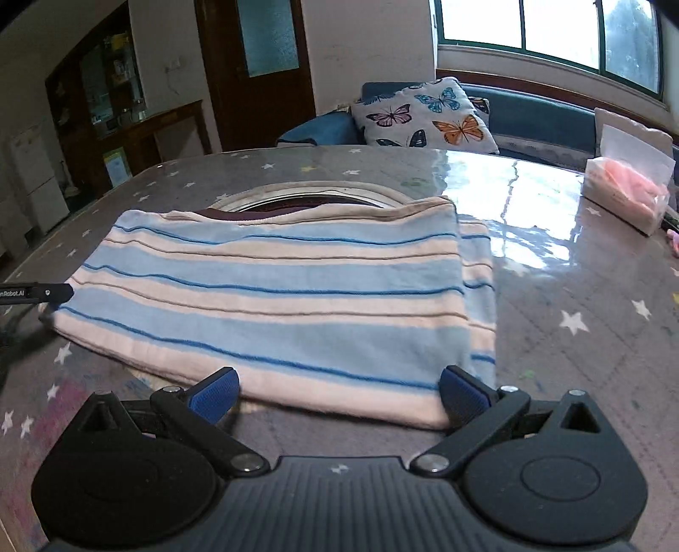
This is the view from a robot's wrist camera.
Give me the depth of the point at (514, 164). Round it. 40 centimeters from the camera.
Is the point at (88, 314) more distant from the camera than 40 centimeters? No.
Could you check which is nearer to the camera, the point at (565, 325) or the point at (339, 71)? The point at (565, 325) is the nearer one.
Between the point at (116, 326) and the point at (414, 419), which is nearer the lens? The point at (414, 419) is nearer.
